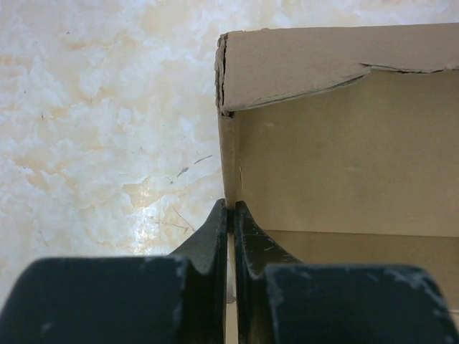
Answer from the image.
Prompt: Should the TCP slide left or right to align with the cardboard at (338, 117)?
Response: Right

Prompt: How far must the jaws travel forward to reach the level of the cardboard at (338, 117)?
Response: 0.098 m

